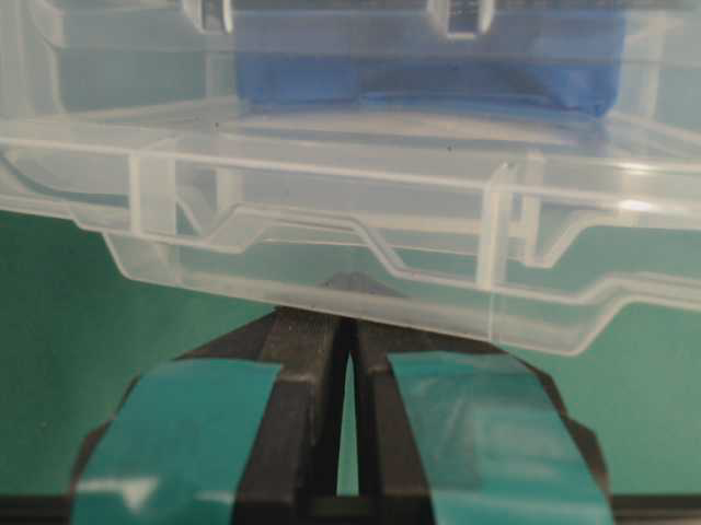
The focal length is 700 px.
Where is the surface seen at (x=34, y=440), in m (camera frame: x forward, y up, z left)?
(0.386, -0.102, 0.169)

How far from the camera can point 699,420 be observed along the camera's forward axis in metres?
0.324

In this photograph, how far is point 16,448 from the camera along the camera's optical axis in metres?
0.388

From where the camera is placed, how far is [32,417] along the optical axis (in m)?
0.383

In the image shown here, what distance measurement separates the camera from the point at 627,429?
1.083ft

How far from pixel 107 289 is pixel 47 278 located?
0.111 feet

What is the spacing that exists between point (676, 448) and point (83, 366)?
11.85 inches

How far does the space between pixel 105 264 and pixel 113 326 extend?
0.034 m

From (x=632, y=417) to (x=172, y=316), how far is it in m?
0.231

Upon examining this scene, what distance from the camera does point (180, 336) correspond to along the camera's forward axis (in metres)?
0.359

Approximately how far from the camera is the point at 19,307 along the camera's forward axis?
0.369m

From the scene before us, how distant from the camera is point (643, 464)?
1.091 feet

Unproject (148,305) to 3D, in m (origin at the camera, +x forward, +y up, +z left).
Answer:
(0.358, -0.025, 0.098)

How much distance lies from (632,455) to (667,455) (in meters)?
0.016

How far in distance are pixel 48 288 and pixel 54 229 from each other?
3.2cm

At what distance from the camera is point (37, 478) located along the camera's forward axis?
0.391m

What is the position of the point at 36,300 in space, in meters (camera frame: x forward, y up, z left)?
(0.368, -0.023, 0.160)

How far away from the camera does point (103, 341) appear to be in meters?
0.367
